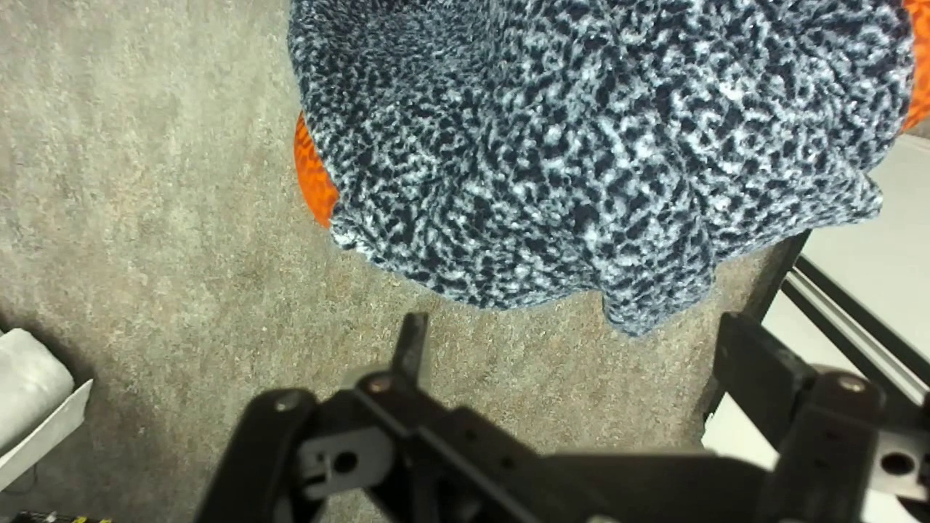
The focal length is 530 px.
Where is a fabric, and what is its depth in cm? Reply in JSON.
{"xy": [670, 117], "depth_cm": 26.8}
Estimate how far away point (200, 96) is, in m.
1.337
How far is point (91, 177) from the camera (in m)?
1.458
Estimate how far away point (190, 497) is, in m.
1.963
